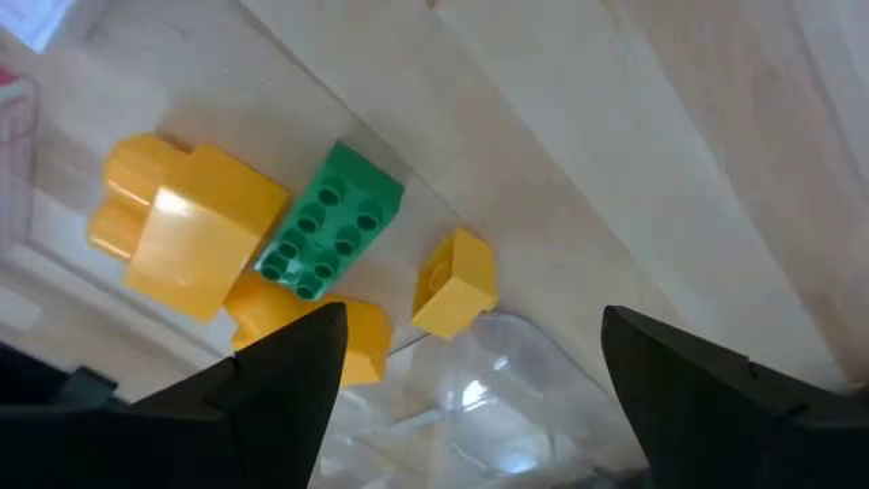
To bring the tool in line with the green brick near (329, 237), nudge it left.
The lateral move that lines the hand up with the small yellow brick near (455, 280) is 3 millimeters left.
